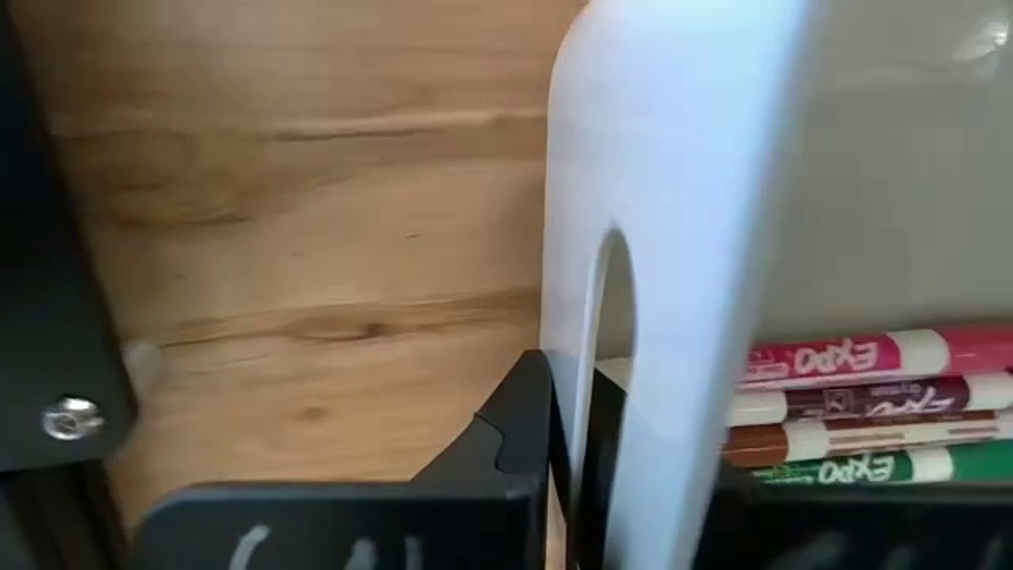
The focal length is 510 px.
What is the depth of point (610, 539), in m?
0.07
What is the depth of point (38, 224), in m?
0.09
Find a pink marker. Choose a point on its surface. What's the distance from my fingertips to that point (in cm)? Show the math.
Where the fingertips would meet: at (557, 379), depth ≈ 11.0 cm
Pink marker: at (920, 353), depth ≈ 14.1 cm
Forward = object depth - fingertip depth = 14.1 - 11.0 = 3.1 cm
Right of the fingertips ≈ 10.4 cm
Down from the fingertips ≈ -0.1 cm
Distance = √(forward² + right² + down²) = √(3.1² + 10.4² + (-0.1)²) = 10.9 cm
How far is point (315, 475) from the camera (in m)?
0.14
